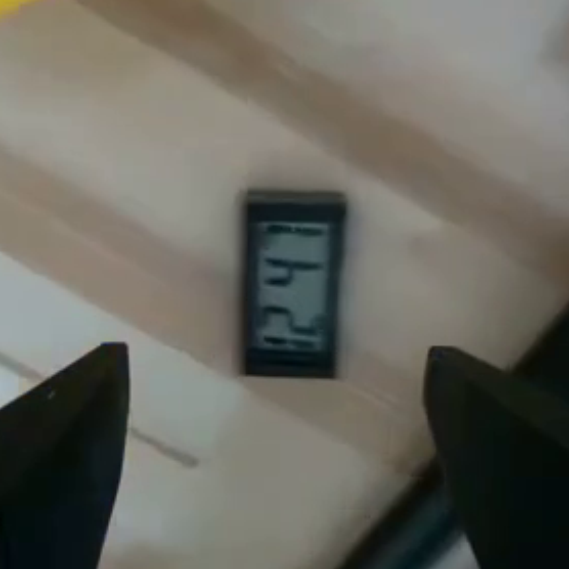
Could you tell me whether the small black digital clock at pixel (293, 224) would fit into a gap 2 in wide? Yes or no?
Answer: Yes
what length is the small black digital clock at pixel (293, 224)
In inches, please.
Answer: 2.5 in
